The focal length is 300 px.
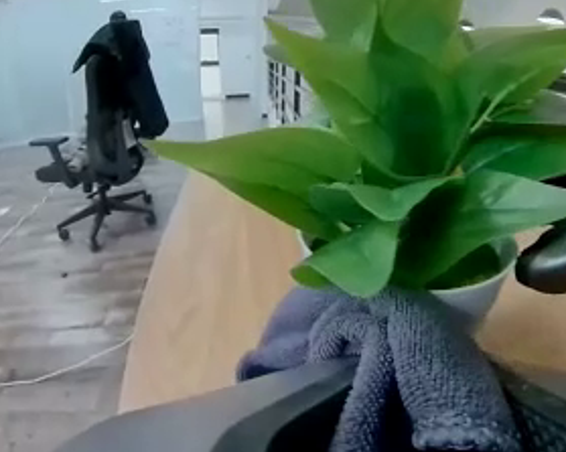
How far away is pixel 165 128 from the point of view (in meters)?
1.933

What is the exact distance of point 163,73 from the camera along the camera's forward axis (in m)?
4.571

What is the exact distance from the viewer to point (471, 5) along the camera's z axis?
4912 millimetres

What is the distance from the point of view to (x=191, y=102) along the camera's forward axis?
4.852 metres

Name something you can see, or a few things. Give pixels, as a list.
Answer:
- bunched grey cloth (406,388)
